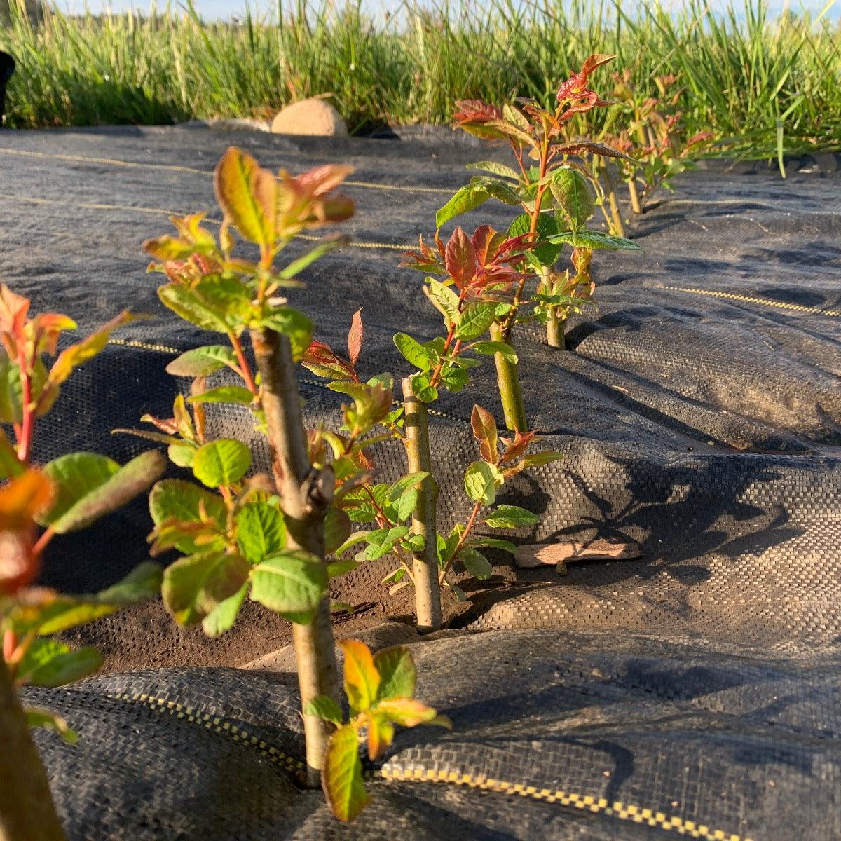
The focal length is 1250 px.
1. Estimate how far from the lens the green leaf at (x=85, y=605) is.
34.4 cm
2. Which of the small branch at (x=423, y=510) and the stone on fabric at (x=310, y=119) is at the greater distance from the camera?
the stone on fabric
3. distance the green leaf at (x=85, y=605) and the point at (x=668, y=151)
101.4 cm
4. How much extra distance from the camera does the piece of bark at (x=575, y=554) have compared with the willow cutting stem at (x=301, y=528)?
25.2 cm
